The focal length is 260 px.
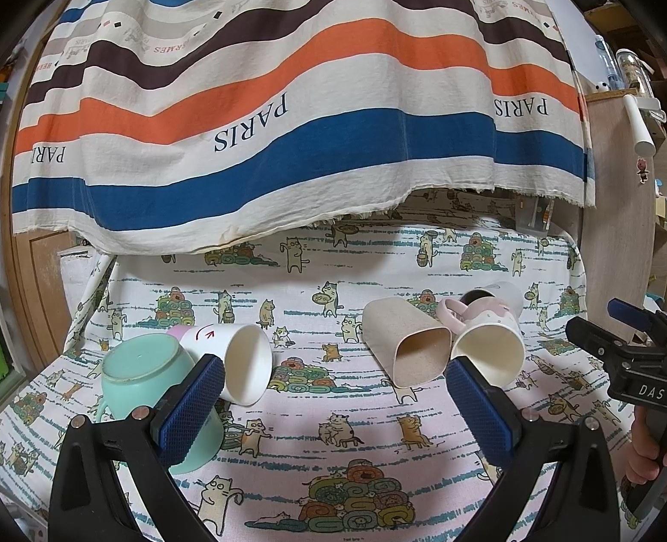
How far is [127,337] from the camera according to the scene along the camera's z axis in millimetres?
332

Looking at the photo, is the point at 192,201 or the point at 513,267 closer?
the point at 192,201

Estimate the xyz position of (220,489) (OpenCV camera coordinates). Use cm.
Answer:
(-8.2, 15.6, 12.8)

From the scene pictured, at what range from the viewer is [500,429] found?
57 mm

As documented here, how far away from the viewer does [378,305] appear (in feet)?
1.033

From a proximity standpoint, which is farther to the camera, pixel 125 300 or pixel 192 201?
pixel 125 300

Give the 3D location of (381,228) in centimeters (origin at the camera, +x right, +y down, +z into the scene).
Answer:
(6.9, -6.1, 37.5)

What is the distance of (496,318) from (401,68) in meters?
0.327

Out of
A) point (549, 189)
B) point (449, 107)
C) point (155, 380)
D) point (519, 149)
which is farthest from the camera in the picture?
point (519, 149)

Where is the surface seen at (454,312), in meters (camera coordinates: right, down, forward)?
(0.137, 0.046, 0.273)

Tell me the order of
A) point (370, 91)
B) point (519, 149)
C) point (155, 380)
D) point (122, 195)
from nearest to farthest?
1. point (155, 380)
2. point (370, 91)
3. point (122, 195)
4. point (519, 149)

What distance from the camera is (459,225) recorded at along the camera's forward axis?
16.90 inches

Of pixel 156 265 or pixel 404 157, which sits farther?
pixel 156 265

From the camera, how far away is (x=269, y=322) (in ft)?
1.225

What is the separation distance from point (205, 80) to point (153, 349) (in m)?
0.355

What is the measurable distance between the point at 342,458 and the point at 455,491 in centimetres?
9.3

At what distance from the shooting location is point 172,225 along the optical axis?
0.941ft

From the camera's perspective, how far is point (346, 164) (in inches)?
9.97

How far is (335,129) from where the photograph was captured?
9.63 inches

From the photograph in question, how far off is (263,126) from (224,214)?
11.8 cm

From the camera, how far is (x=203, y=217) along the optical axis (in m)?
0.290

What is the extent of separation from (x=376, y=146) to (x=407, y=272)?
0.662 ft

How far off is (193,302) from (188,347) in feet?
0.565
